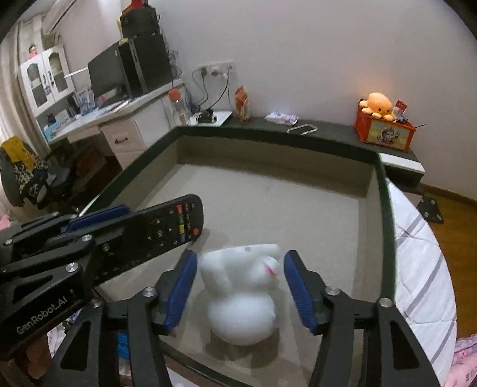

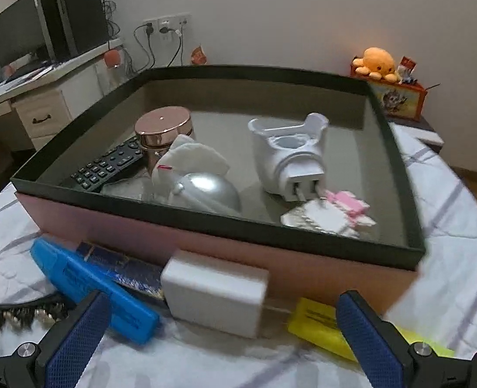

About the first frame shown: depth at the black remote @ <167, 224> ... 14 centimetres
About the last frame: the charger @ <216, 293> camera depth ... 11 centimetres
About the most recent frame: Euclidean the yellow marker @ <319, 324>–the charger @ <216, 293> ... 6 centimetres
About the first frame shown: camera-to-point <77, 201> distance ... 152 centimetres
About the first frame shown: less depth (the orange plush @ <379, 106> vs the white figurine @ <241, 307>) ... the white figurine
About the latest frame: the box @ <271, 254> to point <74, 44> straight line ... 119 centimetres
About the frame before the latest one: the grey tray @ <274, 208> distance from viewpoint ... 20 centimetres
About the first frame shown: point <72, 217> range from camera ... 11 centimetres
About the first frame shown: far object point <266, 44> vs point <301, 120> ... point <301, 120>
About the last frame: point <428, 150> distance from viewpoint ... 25 centimetres
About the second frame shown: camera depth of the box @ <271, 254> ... 12 centimetres
